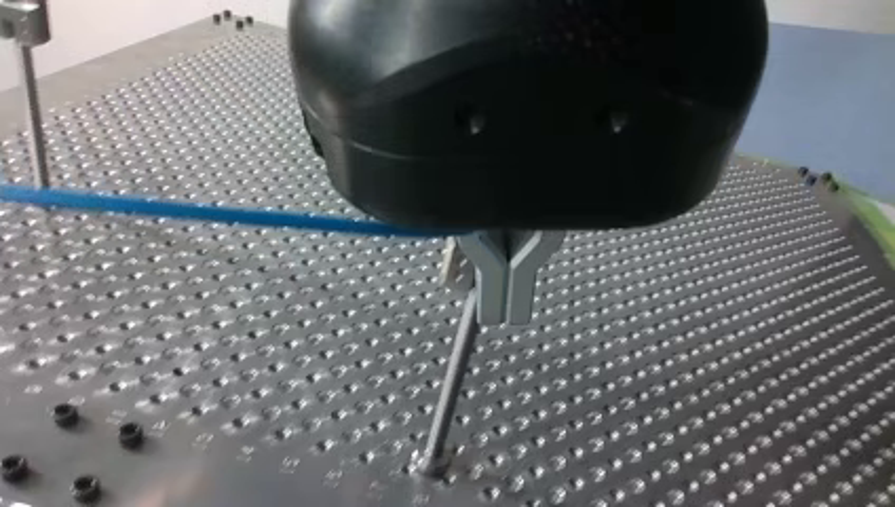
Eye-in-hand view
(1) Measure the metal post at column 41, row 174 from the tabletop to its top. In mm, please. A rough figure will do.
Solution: 98 millimetres.
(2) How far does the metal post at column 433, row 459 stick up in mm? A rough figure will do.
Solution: 90 millimetres.
